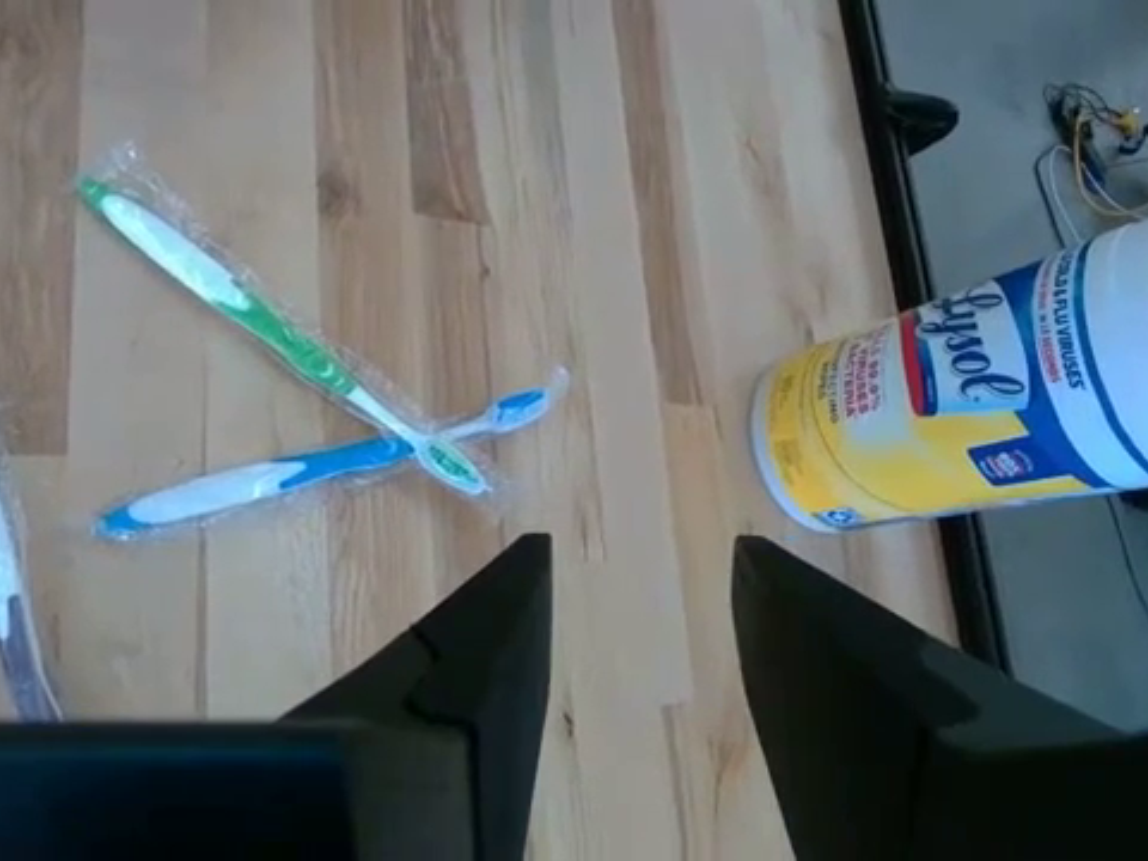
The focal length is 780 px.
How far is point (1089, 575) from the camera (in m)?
2.28
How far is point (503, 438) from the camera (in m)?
0.35
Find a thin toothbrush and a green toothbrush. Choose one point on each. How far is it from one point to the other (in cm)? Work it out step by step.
Thin toothbrush: pixel (252, 481), depth ~ 28.8 cm
Green toothbrush: pixel (204, 276), depth ~ 29.2 cm
Difference across the image ~ 8.0 cm
Depth difference = 29.2 - 28.8 = 0.4 cm
Distance = sqrt(difference across the image**2 + depth difference**2) = sqrt(8.0**2 + 0.4**2) = 8.0 cm
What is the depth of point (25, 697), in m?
0.24
